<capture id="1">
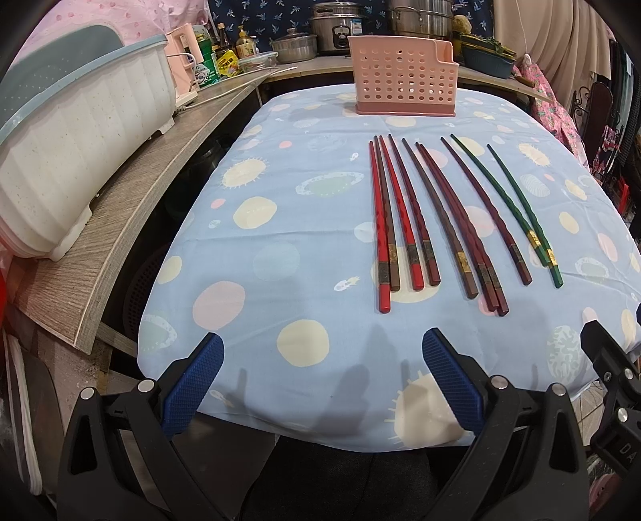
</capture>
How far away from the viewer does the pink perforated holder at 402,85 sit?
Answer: 316 mm
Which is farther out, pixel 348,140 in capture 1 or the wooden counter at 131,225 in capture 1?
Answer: pixel 348,140 in capture 1
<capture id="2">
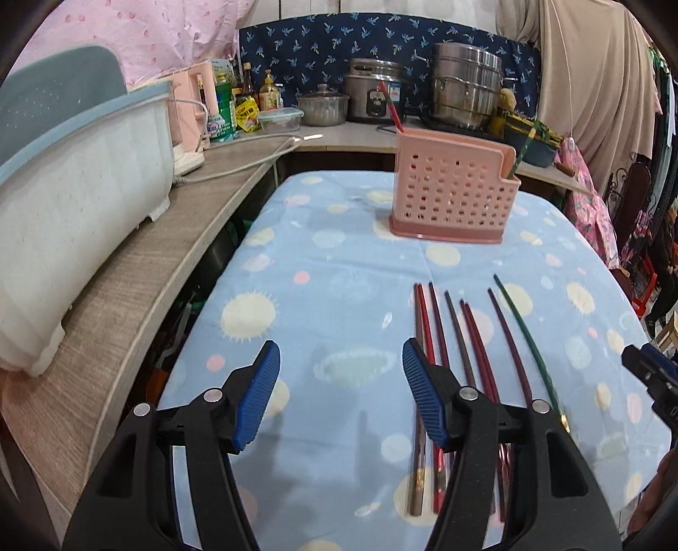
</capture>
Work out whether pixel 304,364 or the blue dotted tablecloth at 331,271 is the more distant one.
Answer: the blue dotted tablecloth at 331,271
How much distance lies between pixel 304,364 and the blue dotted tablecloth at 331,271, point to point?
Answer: 123 mm
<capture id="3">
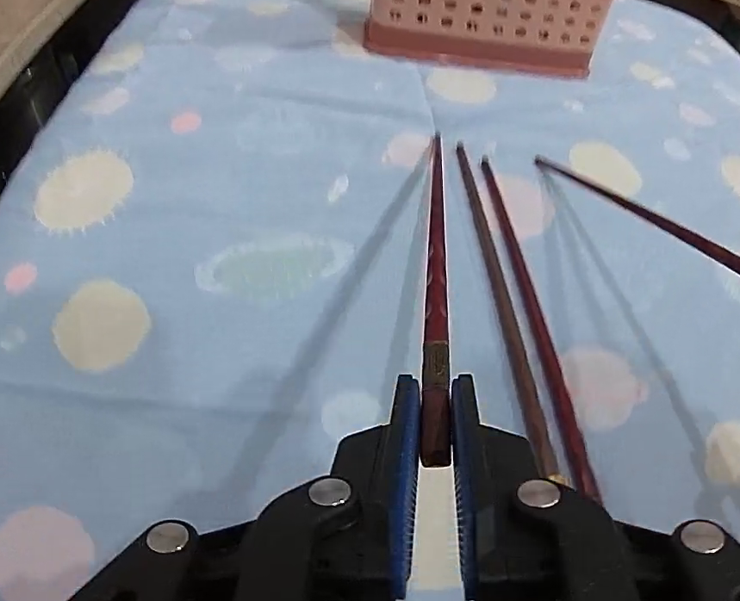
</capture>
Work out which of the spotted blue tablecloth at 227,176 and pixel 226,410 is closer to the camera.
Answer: pixel 226,410
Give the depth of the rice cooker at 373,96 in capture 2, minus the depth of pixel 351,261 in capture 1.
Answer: 557 mm
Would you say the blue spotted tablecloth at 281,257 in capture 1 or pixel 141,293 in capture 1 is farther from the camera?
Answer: pixel 141,293 in capture 1
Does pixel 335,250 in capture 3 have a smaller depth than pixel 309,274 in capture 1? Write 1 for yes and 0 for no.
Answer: 0
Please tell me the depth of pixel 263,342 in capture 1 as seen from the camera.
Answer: 164 mm
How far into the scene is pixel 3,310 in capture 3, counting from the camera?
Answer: 214 mm
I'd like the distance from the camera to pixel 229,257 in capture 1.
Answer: 217 mm
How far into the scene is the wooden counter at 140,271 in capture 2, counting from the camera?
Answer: 221 mm
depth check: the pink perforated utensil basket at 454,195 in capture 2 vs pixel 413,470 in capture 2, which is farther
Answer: the pink perforated utensil basket at 454,195 in capture 2
